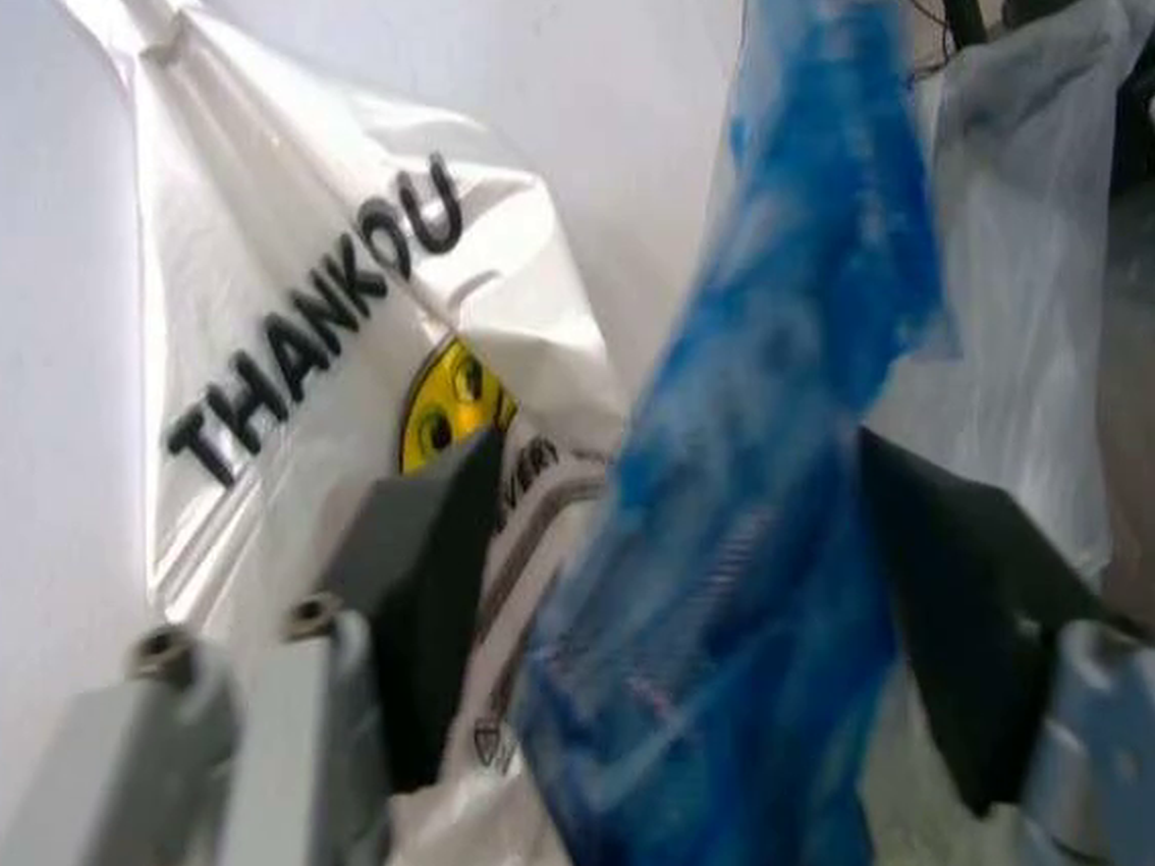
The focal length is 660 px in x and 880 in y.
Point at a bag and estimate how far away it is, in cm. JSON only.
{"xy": [365, 296], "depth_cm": 36.8}
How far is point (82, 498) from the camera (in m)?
0.299
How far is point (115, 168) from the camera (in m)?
0.310
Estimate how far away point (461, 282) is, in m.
0.322
